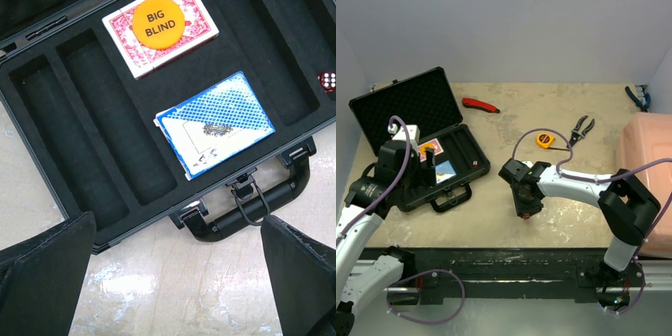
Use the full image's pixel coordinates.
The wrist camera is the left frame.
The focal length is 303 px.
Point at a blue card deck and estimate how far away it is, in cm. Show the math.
Pixel: (216, 122)
Edge pixels: (172, 148), (258, 99)
Size in the image = √((258 - 172)² + (148 - 99)²) = 99 px
Actual size ≈ 9.1 cm
Distance = focal length × actual size / size in the image = 303 × 9.1 / 99 = 27.9 cm
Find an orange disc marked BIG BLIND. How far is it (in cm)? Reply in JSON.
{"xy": [157, 23], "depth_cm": 27.9}
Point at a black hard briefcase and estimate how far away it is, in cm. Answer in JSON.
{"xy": [103, 134], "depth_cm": 29.7}
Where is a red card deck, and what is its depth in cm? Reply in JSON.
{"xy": [126, 59], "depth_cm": 28.2}
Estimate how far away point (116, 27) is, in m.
0.282
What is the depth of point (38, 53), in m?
0.287
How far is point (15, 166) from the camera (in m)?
0.337
